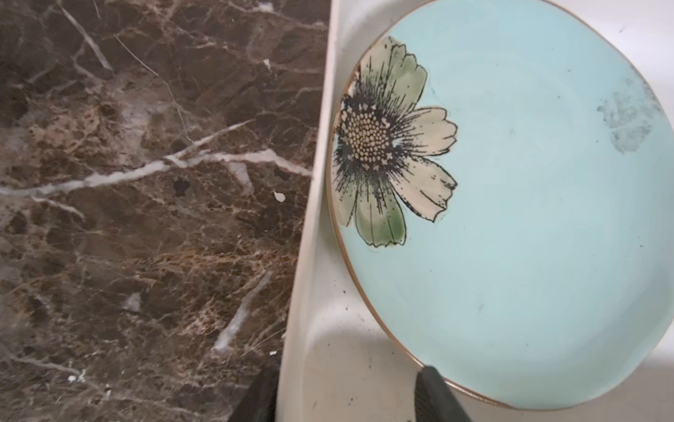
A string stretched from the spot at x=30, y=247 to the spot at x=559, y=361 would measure 10.1 in.
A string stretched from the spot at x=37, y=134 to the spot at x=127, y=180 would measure 1.9 in.
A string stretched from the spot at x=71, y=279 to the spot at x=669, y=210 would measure 12.1 in.
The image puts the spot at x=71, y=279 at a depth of 6.0 in.
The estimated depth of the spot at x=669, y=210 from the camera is 6.5 in.
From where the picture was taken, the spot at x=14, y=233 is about 6.0 in away.
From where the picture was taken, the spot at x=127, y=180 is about 6.4 in away.
